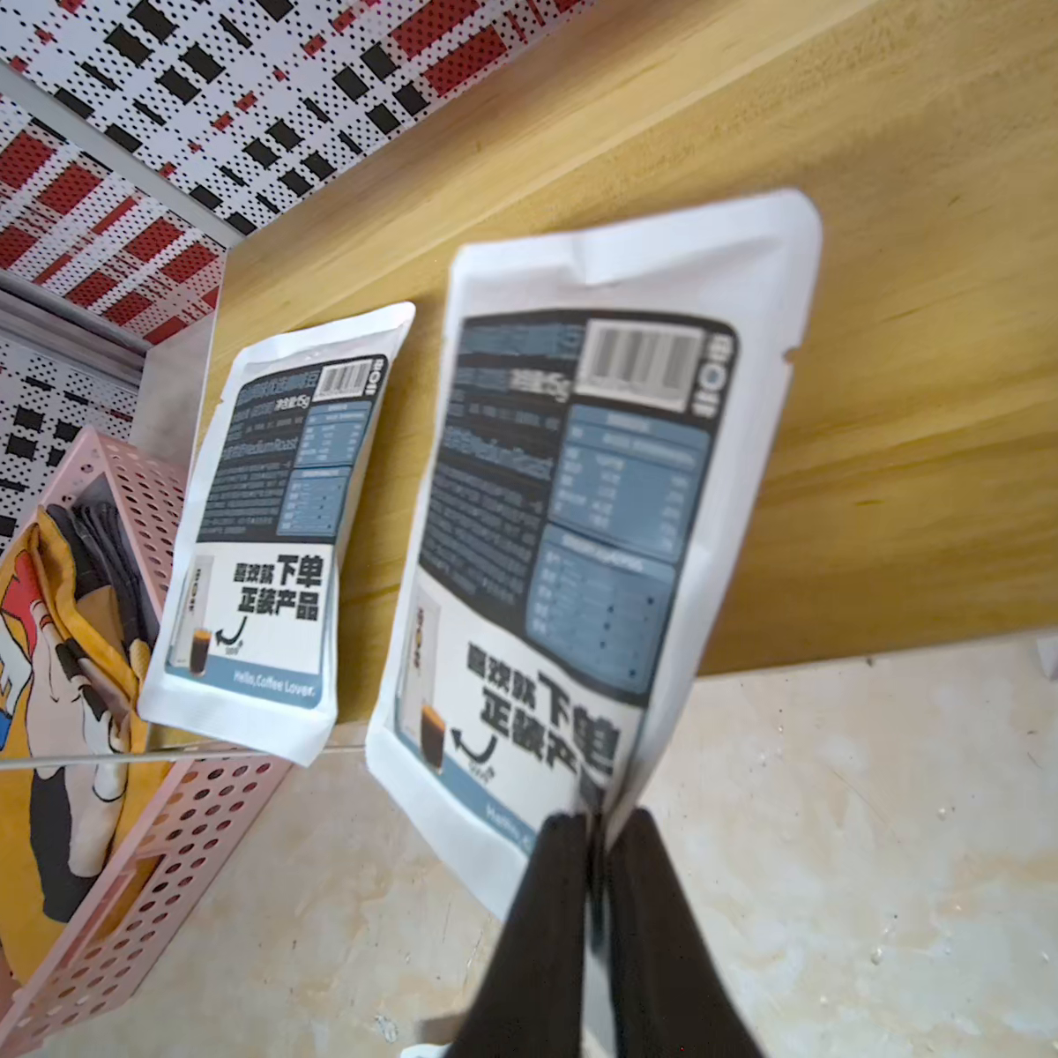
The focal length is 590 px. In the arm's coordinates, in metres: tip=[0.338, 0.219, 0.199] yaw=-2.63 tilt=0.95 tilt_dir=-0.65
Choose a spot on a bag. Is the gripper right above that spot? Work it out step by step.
Bag: at (623, 336)
Spot straight below the gripper: (812, 807)
Error right in the picture ≈ 0.014 m (as if seen from straight overhead; perspective puts the point's pixel left of the landing spot)
Error up in the picture ≈ 0.077 m
Picture right, in the arm's axes = (cos(yaw), sin(yaw)) = (cos(-2.63), sin(-2.63)) = (-0.872, -0.490)
Picture up, in the arm's axes = (-sin(yaw), cos(yaw)) = (0.490, -0.872)
Move = error right × picture right + error up × picture up = 0.014 × (-0.872, -0.490) + 0.077 × (0.490, -0.872) = (0.026, -0.074) m
New position = tip + move = (0.338, 0.219) + (0.026, -0.074) = (0.364, 0.145) m
Distance to move = √(0.026² + (-0.074)²) = 0.078 m
Lined up (within 0.02 m)? 0.078 ≥ 0.02, so no
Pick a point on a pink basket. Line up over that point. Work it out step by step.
Pink basket: at (200, 813)
Spot straight below the gripper: (812, 807)
Error right in the picture ≈ -0.347 m
Error up in the picture ≈ -0.011 m
Picture right, in the arm's axes = (cos(yaw), sin(yaw)) = (cos(-2.63), sin(-2.63)) = (-0.872, -0.490)
Picture up, in the arm's axes = (-sin(yaw), cos(yaw)) = (0.490, -0.872)
Move = error right × picture right + error up × picture up = -0.347 × (-0.872, -0.490) + (-0.011) × (0.490, -0.872) = (0.297, 0.180) m
New position = tip + move = (0.338, 0.219) + (0.297, 0.180) = (0.635, 0.399) m
Distance to move = √(0.297² + 0.180²) = 0.347 m
Lined up already (within 0.02 m)? 0.347 ≥ 0.02, so no
